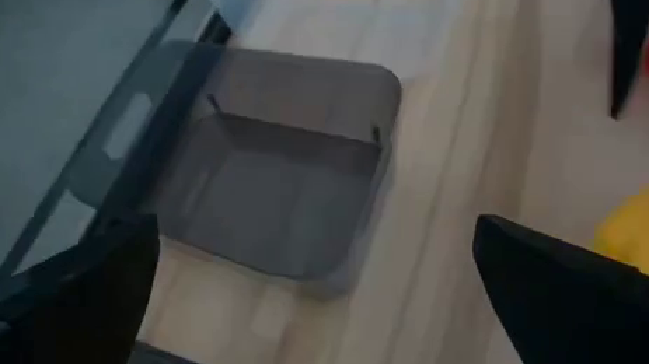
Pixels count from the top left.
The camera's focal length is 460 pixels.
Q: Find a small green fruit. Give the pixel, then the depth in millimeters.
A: This image doesn't seem to have a small green fruit in it.
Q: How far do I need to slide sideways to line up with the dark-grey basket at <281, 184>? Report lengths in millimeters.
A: Left 13 mm.
